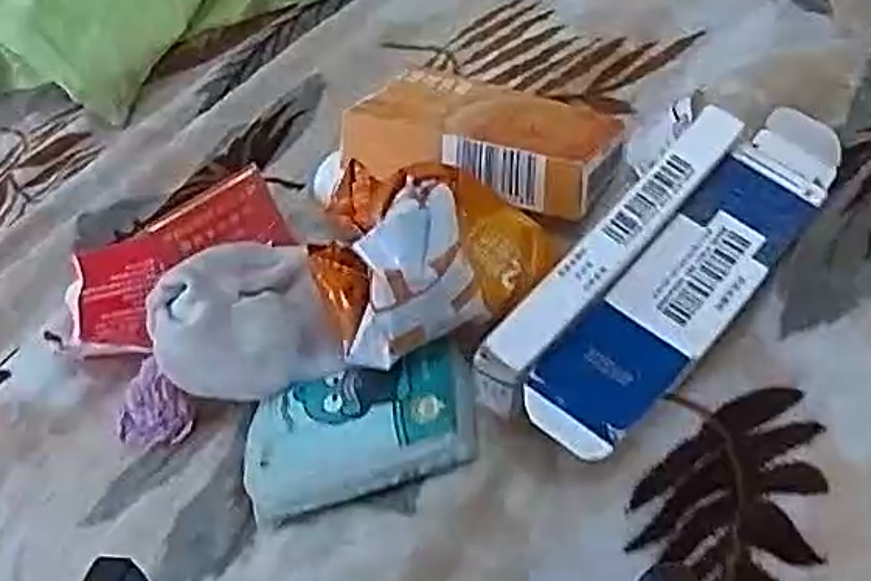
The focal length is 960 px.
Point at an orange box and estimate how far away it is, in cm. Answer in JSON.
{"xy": [547, 154], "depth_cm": 33.8}
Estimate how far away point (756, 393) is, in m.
0.27
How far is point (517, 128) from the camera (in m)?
0.35
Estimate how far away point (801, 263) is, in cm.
28.9
